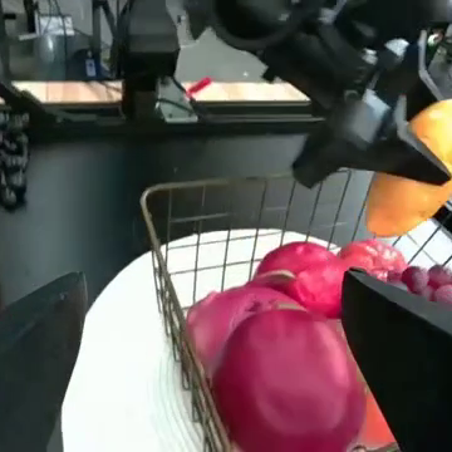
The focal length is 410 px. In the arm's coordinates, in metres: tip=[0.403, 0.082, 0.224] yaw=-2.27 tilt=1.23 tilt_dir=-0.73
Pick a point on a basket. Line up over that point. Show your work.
Basket: at (288, 313)
Where the gripper would land: below the picture
Offset right in the picture ≈ 0.050 m
Offset up in the picture ≈ 0.060 m
Picture right, in the arm's axes = (cos(yaw), sin(yaw)) = (cos(-2.27), sin(-2.27)) = (-0.644, -0.765)
Picture up, in the arm's axes = (-sin(yaw), cos(yaw)) = (0.765, -0.644)
Move = offset right · picture right + offset up · picture up = 0.050 · (-0.644, -0.765) + 0.060 · (0.765, -0.644) = (0.014, -0.077) m
Target = tip + move = (0.403, 0.082) + (0.014, -0.077) = (0.417, 0.005) m
Distance to move = √(0.014² + (-0.077)²) = 0.078 m
Lined up before moving (within 0.02 m)? 0.078 ≥ 0.02, so no
